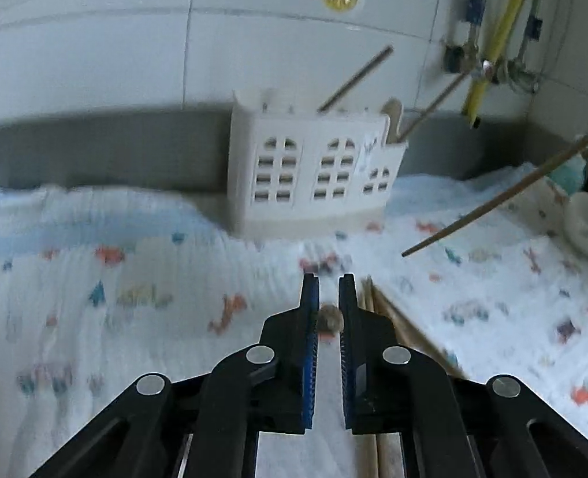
real distance point <244, 373> to point <283, 477> (centimeters): 16.3
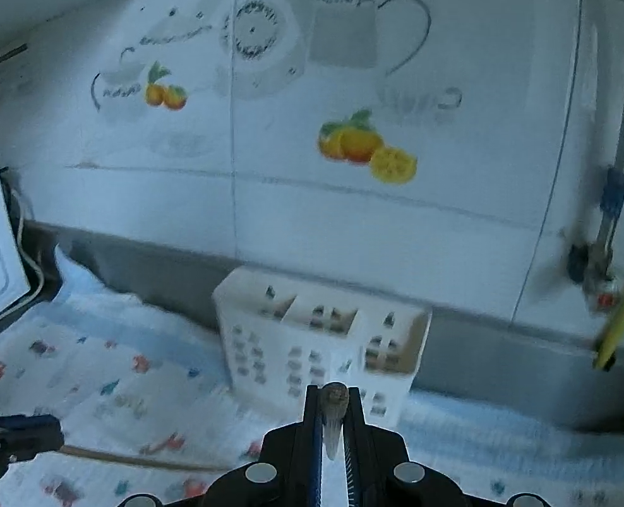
real distance point <176, 352> to point <54, 380> (centimeters): 18.0
